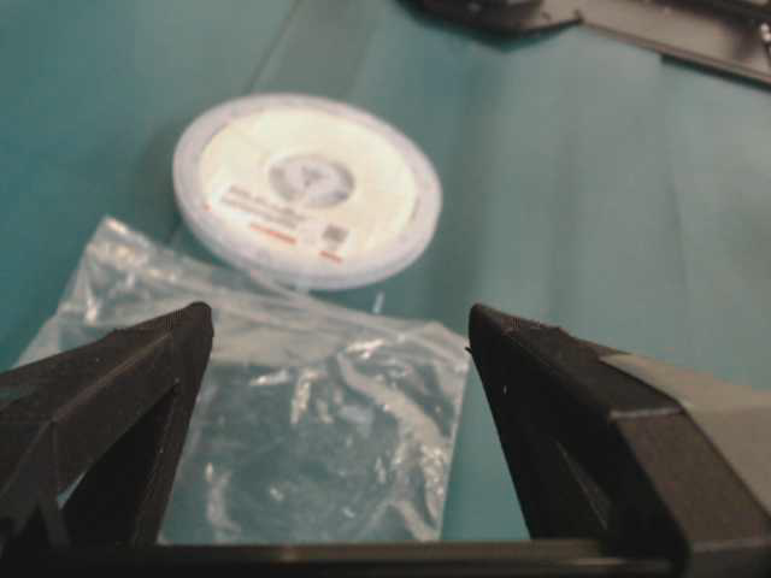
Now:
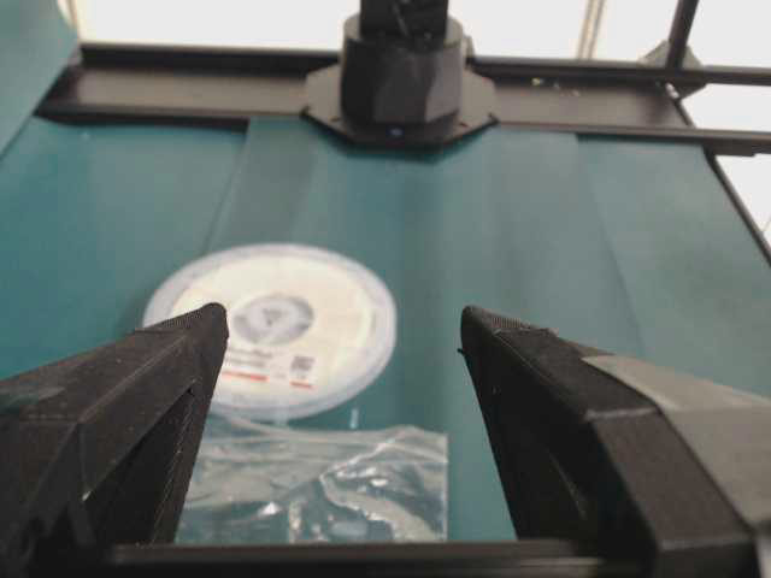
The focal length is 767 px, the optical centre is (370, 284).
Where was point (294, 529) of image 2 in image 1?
[300, 403]
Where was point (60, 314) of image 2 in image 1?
[86, 125]
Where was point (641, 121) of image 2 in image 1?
[727, 55]
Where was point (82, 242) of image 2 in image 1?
[120, 52]
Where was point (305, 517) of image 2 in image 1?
[313, 393]
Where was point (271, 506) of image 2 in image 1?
[281, 373]
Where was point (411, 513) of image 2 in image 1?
[423, 413]
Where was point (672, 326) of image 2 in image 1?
[721, 280]
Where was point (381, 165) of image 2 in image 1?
[450, 41]
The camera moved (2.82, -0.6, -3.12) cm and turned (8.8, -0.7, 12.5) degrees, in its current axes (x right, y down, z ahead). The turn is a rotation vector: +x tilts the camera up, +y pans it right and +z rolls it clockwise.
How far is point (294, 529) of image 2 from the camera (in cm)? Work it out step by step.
Match in image 1: (300, 403)
Lens distortion: small
Without the rotation = (300, 403) rotated by (-8.8, 0.7, -12.5) degrees = (348, 538)
Shift in x = 348 - 294 = 54 px
Pixels from centre = 348 - 370 = -22 px
Depth = (focal length * move right - pixels from centre * move ahead) / shift = (767 * 2.82 - (-22) * (-3.12)) / 54 = (2162.94 - 68.64) / 54 = 2094.3 / 54 = 38.8 cm
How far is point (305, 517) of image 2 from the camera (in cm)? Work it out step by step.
Match in image 1: (313, 393)
Lens distortion: small
Without the rotation = (313, 393) rotated by (-8.8, 0.7, -12.5) degrees = (359, 525)
Shift in x = 359 - 305 = 54 px
Pixels from centre = 359 - 370 = -11 px
Depth = (focal length * move right - pixels from centre * move ahead) / shift = (767 * 2.82 - (-11) * (-3.12)) / 54 = (2162.94 - 34.32) / 54 = 2128.62 / 54 = 39.4 cm
